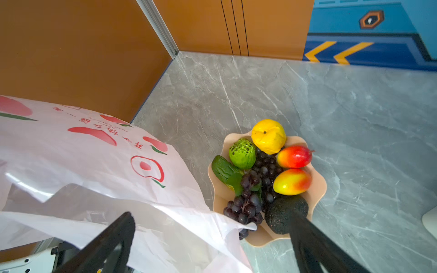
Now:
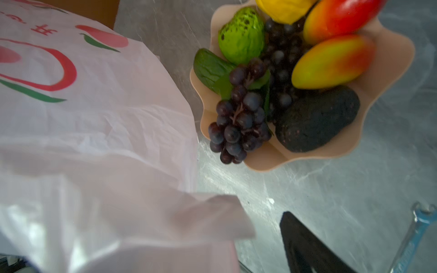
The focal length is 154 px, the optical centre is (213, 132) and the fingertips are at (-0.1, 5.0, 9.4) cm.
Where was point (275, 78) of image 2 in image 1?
[263, 182]
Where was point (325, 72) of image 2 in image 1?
[290, 187]
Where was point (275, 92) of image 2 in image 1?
[263, 191]
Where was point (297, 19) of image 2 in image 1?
[272, 153]
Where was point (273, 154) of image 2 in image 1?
[263, 234]
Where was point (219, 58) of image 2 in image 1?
[228, 163]
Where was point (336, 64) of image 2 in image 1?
[294, 184]
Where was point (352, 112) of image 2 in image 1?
[305, 212]
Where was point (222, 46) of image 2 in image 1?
[232, 157]
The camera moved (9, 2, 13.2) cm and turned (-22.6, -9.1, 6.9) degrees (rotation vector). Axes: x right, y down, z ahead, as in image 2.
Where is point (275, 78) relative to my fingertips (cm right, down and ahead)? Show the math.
Match in image 1: (263, 182)
Lens distortion: small, but non-square pixels can throw off triangulation
Depth by eye ≈ 21.0 cm
Right of the camera ≈ 8.6 cm
Down from the camera ≈ -7.0 cm
Offset = (right, down, depth) - fingertips = (8.6, -7.0, 21.0) - (-0.1, 5.0, 9.4) = (8.7, -12.0, 11.6) cm
Between the fingers? no
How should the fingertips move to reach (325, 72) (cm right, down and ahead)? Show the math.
Match in image 1: (290, 187)
Lens distortion: small, but non-square pixels can throw off triangulation
Depth by eye ≈ 15.2 cm
Right of the camera ≈ 11.2 cm
Down from the camera ≈ -5.6 cm
Offset = (right, down, depth) - fingertips = (11.2, -5.6, 15.2) - (-0.1, 5.0, 9.4) = (11.3, -10.6, 5.8) cm
Between the fingers? no
